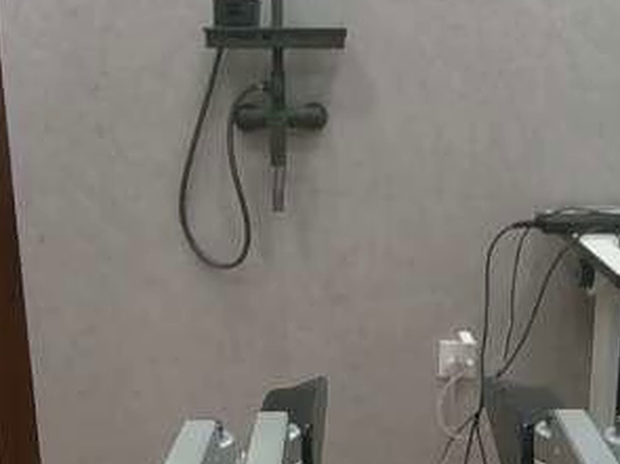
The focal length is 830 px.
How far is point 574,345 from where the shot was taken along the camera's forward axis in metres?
1.854

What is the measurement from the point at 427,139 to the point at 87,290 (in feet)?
2.705

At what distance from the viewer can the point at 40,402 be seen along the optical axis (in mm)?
1933

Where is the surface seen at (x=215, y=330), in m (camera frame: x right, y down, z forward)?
(-0.210, 0.222, 1.889)

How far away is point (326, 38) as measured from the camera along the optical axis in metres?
1.640

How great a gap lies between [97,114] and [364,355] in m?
0.792

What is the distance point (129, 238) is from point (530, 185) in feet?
2.918

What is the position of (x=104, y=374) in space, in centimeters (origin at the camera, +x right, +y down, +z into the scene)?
(-46.5, 32.4, 192.1)

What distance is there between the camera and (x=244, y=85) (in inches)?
69.03

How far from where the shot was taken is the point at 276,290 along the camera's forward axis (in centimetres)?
186.3

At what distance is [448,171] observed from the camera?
178.9cm

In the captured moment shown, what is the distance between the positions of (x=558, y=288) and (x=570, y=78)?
46.7cm

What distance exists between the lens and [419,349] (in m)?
1.885

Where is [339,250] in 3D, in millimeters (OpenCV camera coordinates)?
(68, 41, 1838)

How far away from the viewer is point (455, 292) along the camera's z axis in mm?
1851

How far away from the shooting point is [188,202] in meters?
1.822

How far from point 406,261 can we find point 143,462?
30.54 inches

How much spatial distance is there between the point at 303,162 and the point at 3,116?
908 mm
